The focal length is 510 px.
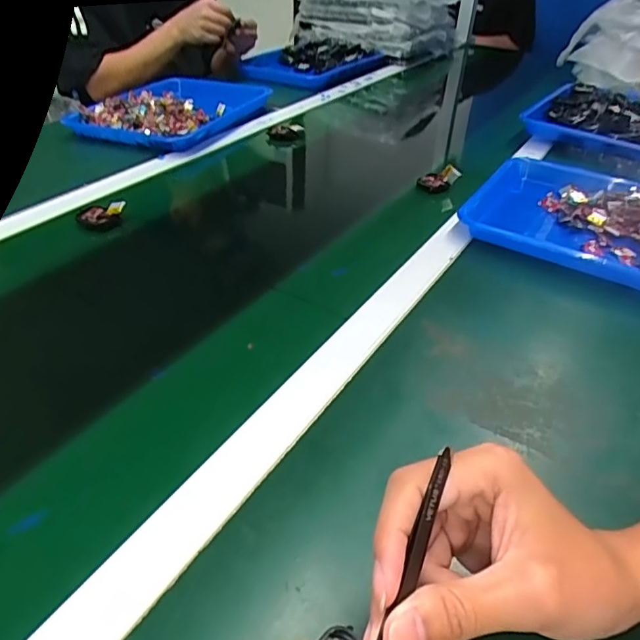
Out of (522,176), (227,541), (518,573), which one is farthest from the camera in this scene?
(522,176)

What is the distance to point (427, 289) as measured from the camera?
0.525 metres

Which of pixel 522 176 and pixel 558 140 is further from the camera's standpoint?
pixel 558 140

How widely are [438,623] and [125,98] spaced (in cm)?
97.6

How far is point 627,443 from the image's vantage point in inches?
14.99

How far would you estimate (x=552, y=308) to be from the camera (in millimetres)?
534

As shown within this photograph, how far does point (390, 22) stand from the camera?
1227 millimetres

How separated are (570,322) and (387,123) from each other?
1.070 meters

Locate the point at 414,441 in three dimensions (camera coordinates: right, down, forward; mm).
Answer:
(69, 90, 374)

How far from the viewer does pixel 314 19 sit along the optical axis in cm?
131.2

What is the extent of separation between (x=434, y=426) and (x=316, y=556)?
135mm

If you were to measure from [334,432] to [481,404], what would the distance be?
4.89 inches

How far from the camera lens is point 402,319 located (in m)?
0.485

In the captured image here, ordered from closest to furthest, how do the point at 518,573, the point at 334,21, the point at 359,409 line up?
the point at 518,573 < the point at 359,409 < the point at 334,21

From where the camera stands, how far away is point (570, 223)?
0.618 m

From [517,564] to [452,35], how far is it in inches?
56.00

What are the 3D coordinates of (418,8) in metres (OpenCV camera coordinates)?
(0.249, -0.783, 1.281)

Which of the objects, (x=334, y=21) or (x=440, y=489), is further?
(x=334, y=21)

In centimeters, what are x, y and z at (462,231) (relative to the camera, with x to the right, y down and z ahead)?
(17.0, -10.6, 60.8)

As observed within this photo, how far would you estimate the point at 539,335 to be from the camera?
0.487 metres

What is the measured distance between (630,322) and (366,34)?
104.7 cm

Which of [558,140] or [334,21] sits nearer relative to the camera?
[558,140]

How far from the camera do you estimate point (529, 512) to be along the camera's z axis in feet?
0.745
